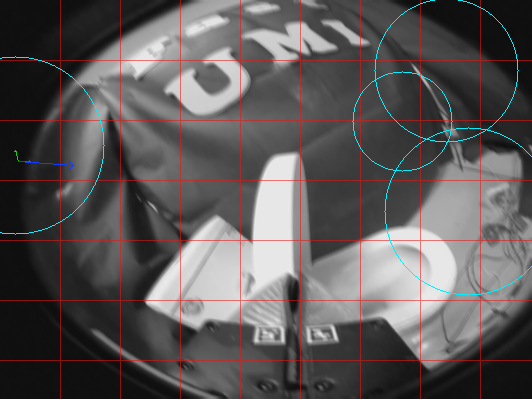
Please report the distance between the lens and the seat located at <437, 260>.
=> The camera is 20.6 centimetres from the seat located at <437, 260>.
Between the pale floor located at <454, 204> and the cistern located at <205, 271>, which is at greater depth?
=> The pale floor, by depth.
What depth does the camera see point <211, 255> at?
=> 39.1 centimetres.
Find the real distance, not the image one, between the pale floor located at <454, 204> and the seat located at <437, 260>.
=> Just about 71.5 centimetres.
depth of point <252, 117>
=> Estimated at 54.8 centimetres.
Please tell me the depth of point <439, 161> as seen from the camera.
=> Looks like 69.7 centimetres.
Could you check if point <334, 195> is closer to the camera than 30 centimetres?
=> No.
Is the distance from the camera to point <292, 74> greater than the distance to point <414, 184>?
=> No.
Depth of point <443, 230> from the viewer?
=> Estimated at 51.4 centimetres.
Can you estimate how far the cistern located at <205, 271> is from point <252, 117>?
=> Somewhere around 52.5 centimetres.
